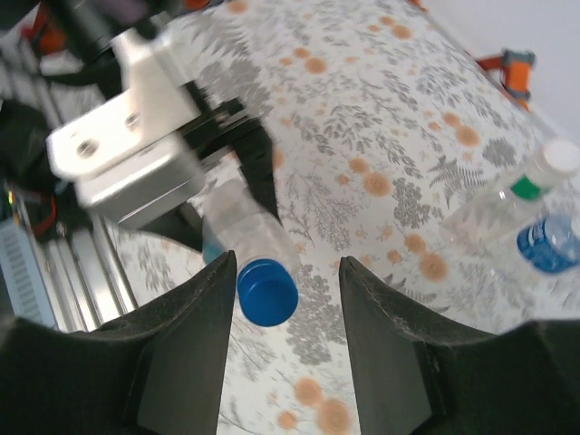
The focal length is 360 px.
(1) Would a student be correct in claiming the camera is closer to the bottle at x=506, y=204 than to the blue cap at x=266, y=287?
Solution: No.
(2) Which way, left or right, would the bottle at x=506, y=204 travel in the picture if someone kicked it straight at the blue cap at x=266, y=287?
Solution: Left.
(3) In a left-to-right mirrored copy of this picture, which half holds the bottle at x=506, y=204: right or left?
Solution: Left.
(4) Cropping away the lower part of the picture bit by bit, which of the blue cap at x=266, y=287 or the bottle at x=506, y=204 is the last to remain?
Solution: The bottle.
